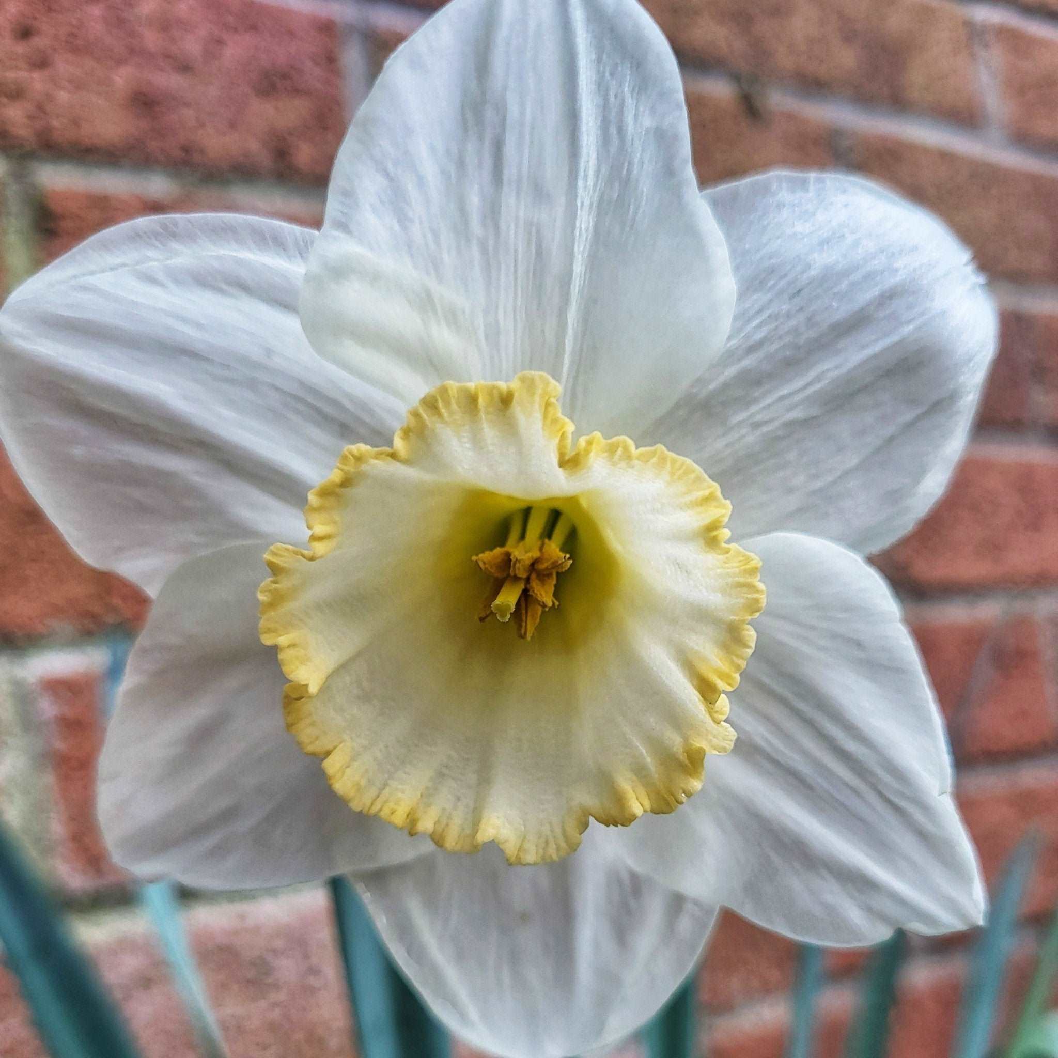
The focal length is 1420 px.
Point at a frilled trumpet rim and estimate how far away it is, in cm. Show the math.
Pixel: (479, 681)
Edge pixels: (263, 605), (750, 648)
Span in pixels = sqrt((750 - 263)**2 + (648 - 605)**2) = 489 px
Actual span ~ 4.6 cm
Depth = focal length * actual span / span in pixels = 1420 * 4.6 / 489 = 13.4 cm
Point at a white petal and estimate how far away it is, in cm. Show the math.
Pixel: (824, 772)
Edge pixels: (824, 543), (824, 943)
Span in pixels = 943 - 543 = 400 px
Actual span ~ 3.8 cm
Depth = focal length * actual span / span in pixels = 1420 * 3.8 / 400 = 13.5 cm
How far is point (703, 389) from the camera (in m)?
0.134
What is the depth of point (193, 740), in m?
0.130
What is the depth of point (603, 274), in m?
0.129
